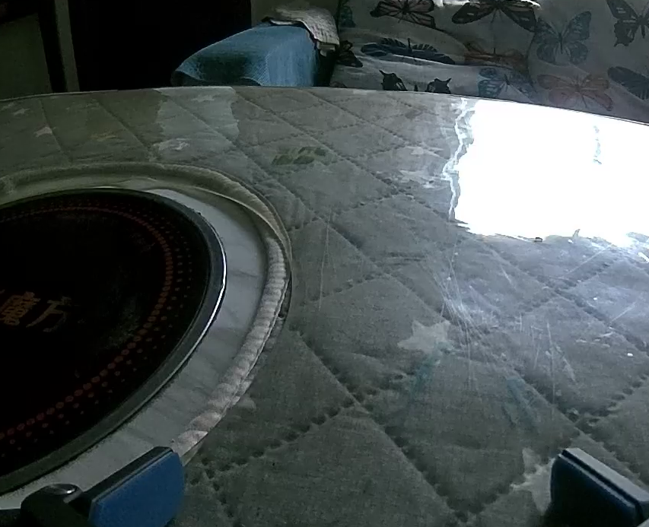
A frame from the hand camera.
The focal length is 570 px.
Q1. Judging by depth only, is the surface at (593, 28) nearer to the viewer than the surface at (296, 95)? (yes/no)
A1. no

Q2. how far away is the surface at (593, 28) from the surface at (492, 27)
Use mm. A rough figure will do.
A2. 296

Q3. Distance of the surface at (466, 280) from the lens? Use mm. A rough figure will do.
A3. 231

